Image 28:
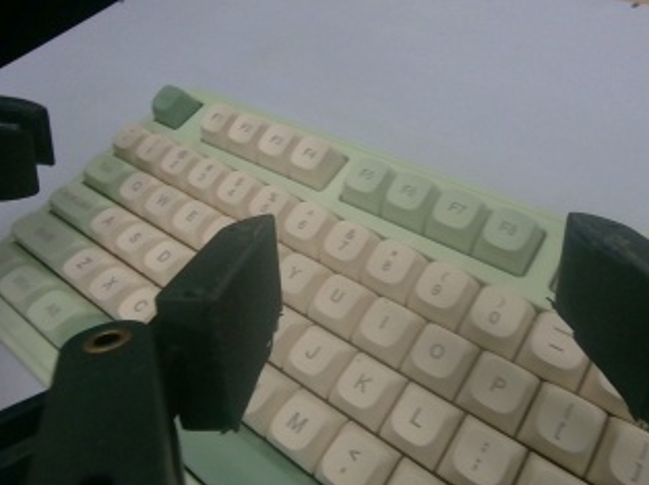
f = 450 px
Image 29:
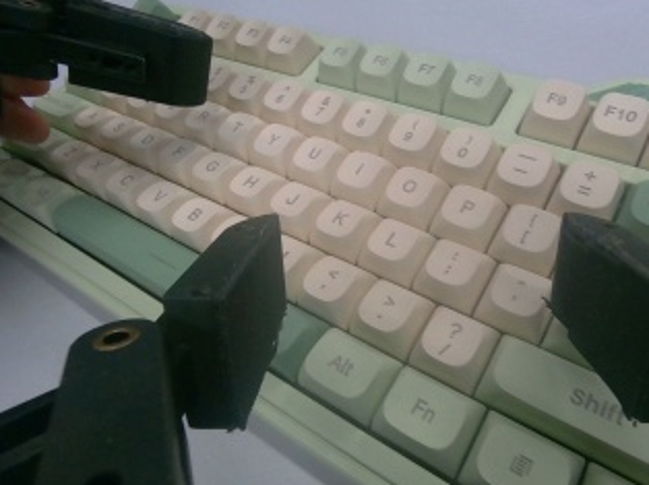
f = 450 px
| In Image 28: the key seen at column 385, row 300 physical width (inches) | 0.6 |
